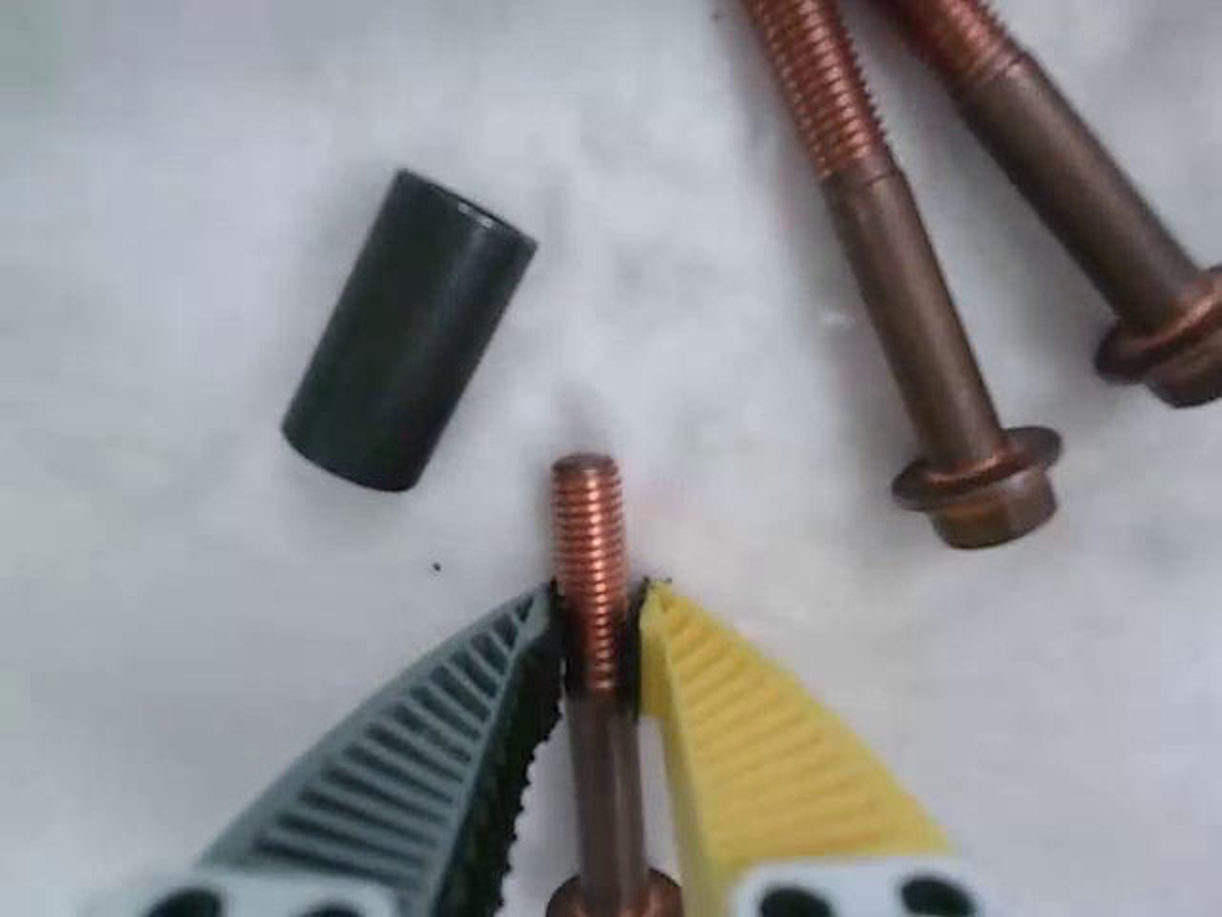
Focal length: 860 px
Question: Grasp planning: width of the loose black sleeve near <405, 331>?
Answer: 1.9 cm.

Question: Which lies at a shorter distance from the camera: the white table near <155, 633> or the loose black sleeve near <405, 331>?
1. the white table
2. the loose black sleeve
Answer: 2.

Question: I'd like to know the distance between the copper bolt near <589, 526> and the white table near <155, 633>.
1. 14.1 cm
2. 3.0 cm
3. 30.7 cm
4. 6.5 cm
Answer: 4.

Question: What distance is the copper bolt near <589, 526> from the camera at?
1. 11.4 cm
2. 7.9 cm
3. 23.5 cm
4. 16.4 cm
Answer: 1.

